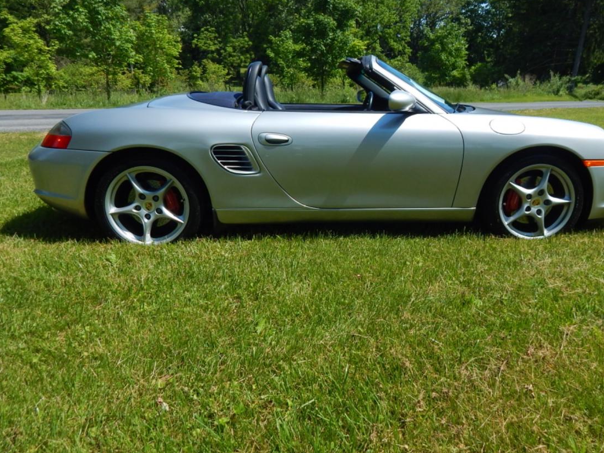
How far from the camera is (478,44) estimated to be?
55.1 meters

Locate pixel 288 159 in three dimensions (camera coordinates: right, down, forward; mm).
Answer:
(-85, -448, 3362)

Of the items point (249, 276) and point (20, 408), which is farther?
point (249, 276)

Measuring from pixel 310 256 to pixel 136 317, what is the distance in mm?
1142

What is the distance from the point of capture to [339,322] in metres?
2.36

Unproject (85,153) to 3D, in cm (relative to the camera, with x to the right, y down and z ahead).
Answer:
(-145, -49, 344)

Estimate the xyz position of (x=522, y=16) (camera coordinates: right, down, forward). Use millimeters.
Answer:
(22292, -21164, 49091)

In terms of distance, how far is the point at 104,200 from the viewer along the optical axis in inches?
138

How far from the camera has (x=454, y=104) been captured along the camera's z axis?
4179 millimetres

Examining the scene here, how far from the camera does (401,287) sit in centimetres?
271

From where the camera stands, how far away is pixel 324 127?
11.1 feet

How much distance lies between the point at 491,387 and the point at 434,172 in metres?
1.83

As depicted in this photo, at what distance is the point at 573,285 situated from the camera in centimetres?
270

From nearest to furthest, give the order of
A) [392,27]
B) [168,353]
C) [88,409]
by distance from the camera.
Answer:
[88,409], [168,353], [392,27]

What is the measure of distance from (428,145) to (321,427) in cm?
222

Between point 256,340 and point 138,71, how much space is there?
29479 mm

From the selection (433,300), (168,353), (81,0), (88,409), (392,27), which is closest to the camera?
(88,409)

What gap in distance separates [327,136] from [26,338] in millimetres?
2074

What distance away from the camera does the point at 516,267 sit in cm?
296

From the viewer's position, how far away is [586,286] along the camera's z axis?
8.79ft

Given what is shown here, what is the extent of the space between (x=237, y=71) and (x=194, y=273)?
45.5m

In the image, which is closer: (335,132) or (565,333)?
(565,333)

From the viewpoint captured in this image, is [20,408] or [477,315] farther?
[477,315]
